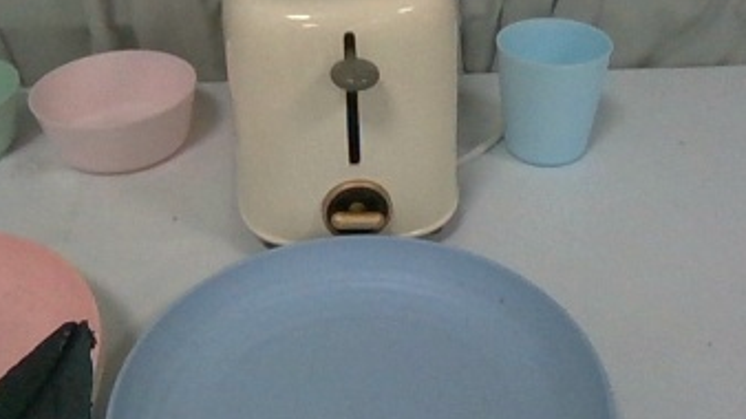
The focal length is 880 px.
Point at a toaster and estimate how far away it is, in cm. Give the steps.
Position in the image: (340, 58)
Endpoints: (229, 74), (458, 59)
Apparent span = sqrt((458 - 229)^2 + (74 - 59)^2) = 229 px
Actual span ≈ 12.4 cm
Distance = focal length * actual span / apparent span = 880 * 12.4 / 229 = 47.7 cm
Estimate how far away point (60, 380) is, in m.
0.09
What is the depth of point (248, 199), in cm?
50.9
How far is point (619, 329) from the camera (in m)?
0.46
